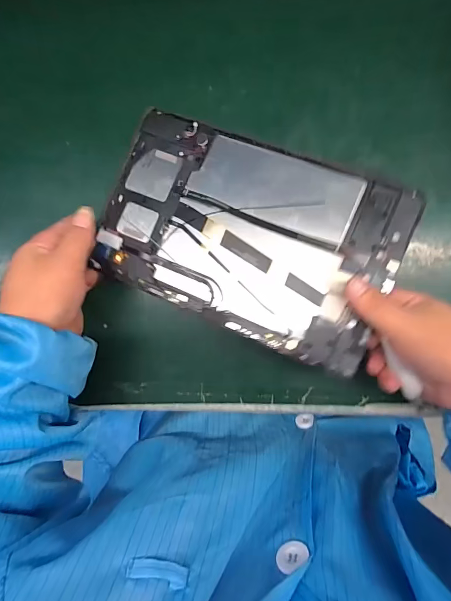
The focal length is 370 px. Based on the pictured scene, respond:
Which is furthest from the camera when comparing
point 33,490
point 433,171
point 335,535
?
point 433,171

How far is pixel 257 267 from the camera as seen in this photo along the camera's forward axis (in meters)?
0.30

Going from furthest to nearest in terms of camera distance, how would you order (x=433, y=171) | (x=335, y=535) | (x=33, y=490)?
(x=433, y=171), (x=33, y=490), (x=335, y=535)

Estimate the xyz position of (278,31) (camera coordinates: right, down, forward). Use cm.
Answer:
(4.8, -24.0, 33.2)

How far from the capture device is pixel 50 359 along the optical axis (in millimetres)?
240

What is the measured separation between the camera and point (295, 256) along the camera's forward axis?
29.4 cm

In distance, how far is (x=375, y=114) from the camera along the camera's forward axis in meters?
0.33

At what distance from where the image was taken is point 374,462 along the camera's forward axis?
365 mm

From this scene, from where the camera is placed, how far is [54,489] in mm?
288

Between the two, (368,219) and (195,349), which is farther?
(195,349)

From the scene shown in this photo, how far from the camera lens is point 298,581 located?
20.7cm

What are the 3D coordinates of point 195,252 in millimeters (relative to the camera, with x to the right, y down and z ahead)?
(-25, -40, 309)

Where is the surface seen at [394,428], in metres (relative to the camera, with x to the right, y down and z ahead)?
(0.212, 0.160, 0.467)

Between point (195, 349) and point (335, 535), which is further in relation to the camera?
point (195, 349)

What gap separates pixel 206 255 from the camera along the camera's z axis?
308 millimetres

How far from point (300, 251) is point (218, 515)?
19.4 cm

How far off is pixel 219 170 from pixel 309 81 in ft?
0.40

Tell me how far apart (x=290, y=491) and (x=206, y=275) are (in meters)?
0.17

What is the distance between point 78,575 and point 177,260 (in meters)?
0.21

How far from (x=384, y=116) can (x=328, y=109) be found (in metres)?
0.05

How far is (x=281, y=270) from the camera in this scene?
0.967ft

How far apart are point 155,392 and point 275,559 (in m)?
0.17

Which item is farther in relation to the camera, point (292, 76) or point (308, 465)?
point (292, 76)
